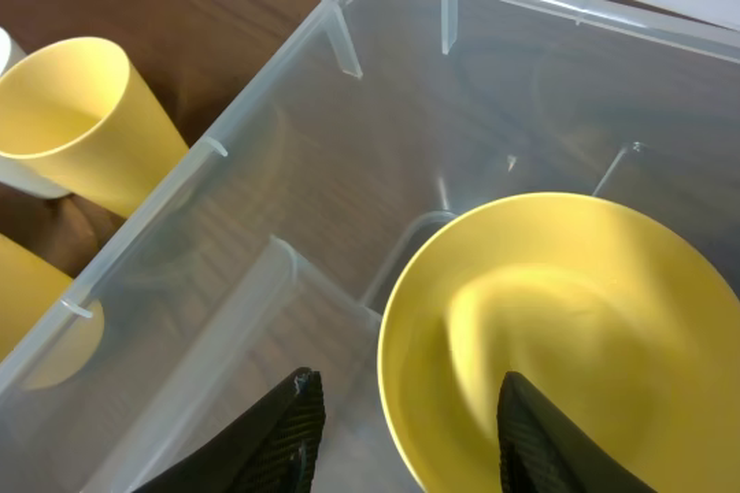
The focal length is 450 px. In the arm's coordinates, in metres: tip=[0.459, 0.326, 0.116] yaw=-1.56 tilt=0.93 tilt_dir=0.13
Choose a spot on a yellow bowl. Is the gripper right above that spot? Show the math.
Yellow bowl: pixel (555, 289)
Going straight down, the gripper lands at: (430, 432)
Error right in the image ≈ 0.047 m
Error up in the image ≈ 0.048 m
Image right, in the arm's axes = (cos(yaw), sin(yaw)) = (cos(-1.56), sin(-1.56)) = (0.011, -1.000)
Image up, in the arm's axes = (-sin(yaw), cos(yaw)) = (1.000, 0.011)
Move = error right × image right + error up × image up = 0.047 × (0.011, -1.000) + 0.048 × (1.000, 0.011) = (0.049, -0.046) m
New position = tip + move = (0.459, 0.326) + (0.049, -0.046) = (0.508, 0.280) m
Length of the move = √(0.049² + (-0.046)²) = 0.067 m
Lined up (within 0.02 m)? 0.067 ≥ 0.02, so no
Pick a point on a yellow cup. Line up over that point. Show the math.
Yellow cup: pixel (74, 118)
Going straight down, the gripper lands at: (430, 432)
Error right in the image ≈ -0.191 m
Error up in the image ≈ 0.157 m
Image right, in the arm's axes = (cos(yaw), sin(yaw)) = (cos(-1.56), sin(-1.56)) = (0.011, -1.000)
Image up, in the arm's axes = (-sin(yaw), cos(yaw)) = (1.000, 0.011)
Move = error right × image right + error up × image up = -0.191 × (0.011, -1.000) + 0.157 × (1.000, 0.011) = (0.155, 0.193) m
New position = tip + move = (0.459, 0.326) + (0.155, 0.193) = (0.614, 0.519) m
Length of the move = √(0.155² + 0.193²) = 0.248 m
Lined up before moving (within 0.02 m)? 0.248 ≥ 0.02, so no
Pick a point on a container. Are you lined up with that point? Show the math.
Container: pixel (430, 107)
Going straight down, the gripper lands at: (430, 432)
Error right in the image ≈ 0.005 m
Error up in the image ≈ 0.110 m
Image right, in the arm's axes = (cos(yaw), sin(yaw)) = (cos(-1.56), sin(-1.56)) = (0.011, -1.000)
Image up, in the arm's axes = (-sin(yaw), cos(yaw)) = (1.000, 0.011)
Move = error right × image right + error up × image up = 0.005 × (0.011, -1.000) + 0.110 × (1.000, 0.011) = (0.110, -0.004) m
New position = tip + move = (0.459, 0.326) + (0.110, -0.004) = (0.569, 0.322) m
Length of the move = √(0.110² + (-0.004)²) = 0.110 m
Lined up (within 0.02 m)? 0.110 ≥ 0.02, so no
